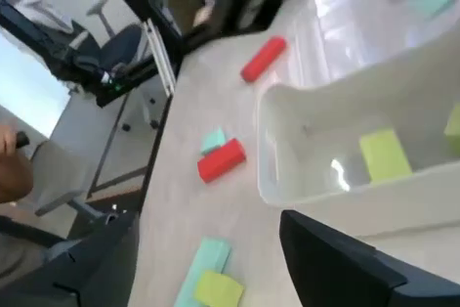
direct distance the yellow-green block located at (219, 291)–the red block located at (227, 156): 168 millimeters
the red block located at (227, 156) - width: 32 millimeters
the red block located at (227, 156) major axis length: 64 millimeters
